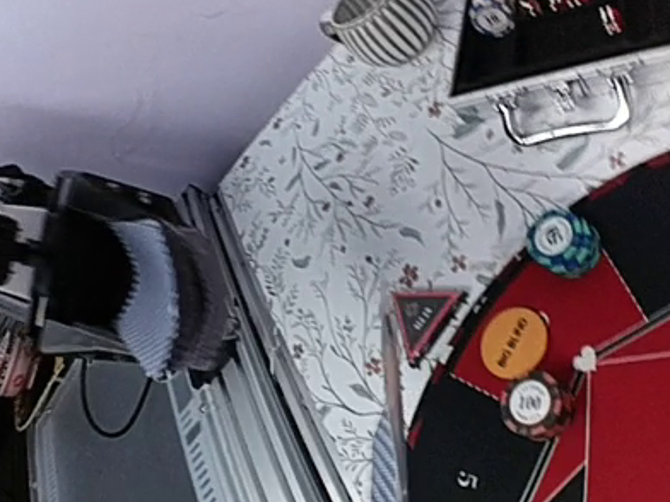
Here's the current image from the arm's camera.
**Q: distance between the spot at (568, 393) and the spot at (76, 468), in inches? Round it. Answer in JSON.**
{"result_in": 28}

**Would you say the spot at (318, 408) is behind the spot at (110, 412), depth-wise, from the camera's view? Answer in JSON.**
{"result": false}

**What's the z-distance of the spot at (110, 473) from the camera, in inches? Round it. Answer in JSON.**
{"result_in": 27}

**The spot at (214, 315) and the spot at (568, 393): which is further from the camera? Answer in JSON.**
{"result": "spot at (568, 393)"}

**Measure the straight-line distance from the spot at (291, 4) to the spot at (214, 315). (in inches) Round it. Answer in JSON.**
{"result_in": 23}

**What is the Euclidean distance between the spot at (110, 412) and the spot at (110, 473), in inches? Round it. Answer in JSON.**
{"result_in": 3}

